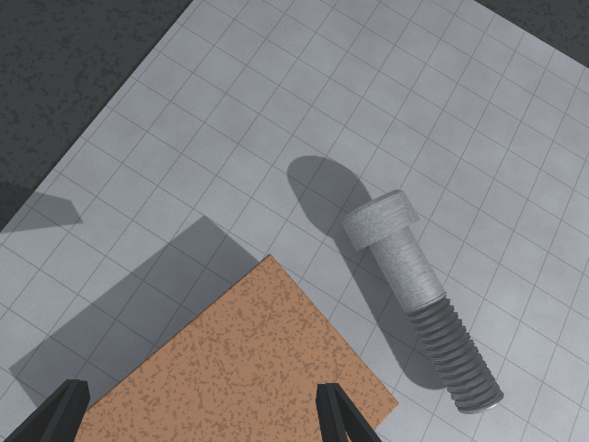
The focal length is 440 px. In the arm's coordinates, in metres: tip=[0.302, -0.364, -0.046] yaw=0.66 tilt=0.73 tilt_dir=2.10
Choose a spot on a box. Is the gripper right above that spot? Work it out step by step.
Box: at (239, 373)
Going straight down, the gripper lands at: (198, 374)
Gap right in the picture ≈ 0.015 m
Gap up in the picture ≈ 0.001 m
Picture right, in the arm's axes = (cos(yaw), sin(yaw)) = (cos(0.66), sin(0.66)) = (0.790, 0.613)
Picture up, in the arm's axes = (-sin(yaw), cos(yaw)) = (-0.613, 0.790)
Move = gap right · picture right + gap up · picture up = 0.015 · (0.790, 0.613) + 0.001 · (-0.613, 0.790) = (0.011, 0.010) m
New position = tip + move = (0.302, -0.364) + (0.011, 0.010) = (0.313, -0.354) m
Length of the move = √(0.011² + 0.010²) = 0.015 m
Lined up (within 0.02 m)? 0.015 < 0.02, so yes
